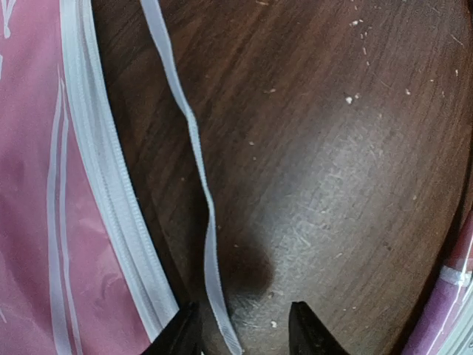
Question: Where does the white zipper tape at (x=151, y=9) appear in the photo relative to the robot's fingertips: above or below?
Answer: above

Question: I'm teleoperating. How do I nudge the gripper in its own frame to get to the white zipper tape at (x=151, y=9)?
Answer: 4.7 cm left, then 12.6 cm up, then 6.1 cm forward

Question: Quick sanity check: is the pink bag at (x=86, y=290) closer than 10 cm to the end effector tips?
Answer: yes

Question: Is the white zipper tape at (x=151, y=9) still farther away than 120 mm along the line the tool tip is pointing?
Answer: no

